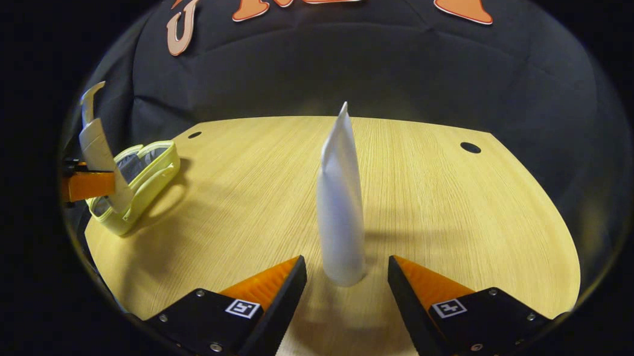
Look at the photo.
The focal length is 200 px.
> Relative to the camera, is pixel (278,58) farther off than pixel (443,250)?
yes
> how far away is pixel (354,130) from the camera in this shot
The camera sees pixel (354,130) at a depth of 44.8cm.
> Seen from the camera, which is farther off, pixel (358,65) or pixel (385,111)?
Of pixel (358,65) and pixel (385,111), the more distant from the viewpoint is pixel (385,111).
